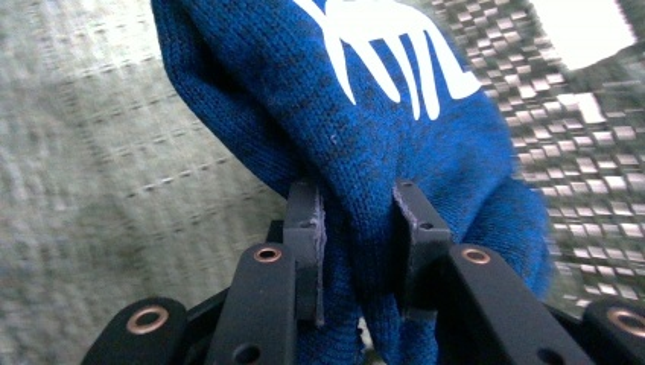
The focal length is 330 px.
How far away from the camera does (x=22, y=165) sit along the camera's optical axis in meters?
0.177

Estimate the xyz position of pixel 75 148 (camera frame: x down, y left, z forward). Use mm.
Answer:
(-19, 139, 184)

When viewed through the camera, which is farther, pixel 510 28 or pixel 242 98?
pixel 510 28

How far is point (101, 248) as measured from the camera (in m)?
0.179

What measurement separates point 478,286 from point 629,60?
0.173 metres

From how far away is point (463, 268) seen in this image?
0.220 feet

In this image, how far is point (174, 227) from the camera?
0.188 m

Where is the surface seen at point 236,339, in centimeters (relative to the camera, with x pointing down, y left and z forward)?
(2.4, 1.3, 4.9)

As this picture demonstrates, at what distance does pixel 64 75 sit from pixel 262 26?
0.172 meters

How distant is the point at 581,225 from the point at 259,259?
23.9 centimetres

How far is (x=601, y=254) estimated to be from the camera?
0.213 meters

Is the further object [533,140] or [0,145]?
[533,140]

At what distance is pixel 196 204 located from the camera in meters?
0.193

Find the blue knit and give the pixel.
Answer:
[425,143]

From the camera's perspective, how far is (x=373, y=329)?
9.2 centimetres

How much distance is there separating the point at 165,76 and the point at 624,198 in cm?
28.0

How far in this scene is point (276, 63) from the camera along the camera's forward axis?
0.272 ft
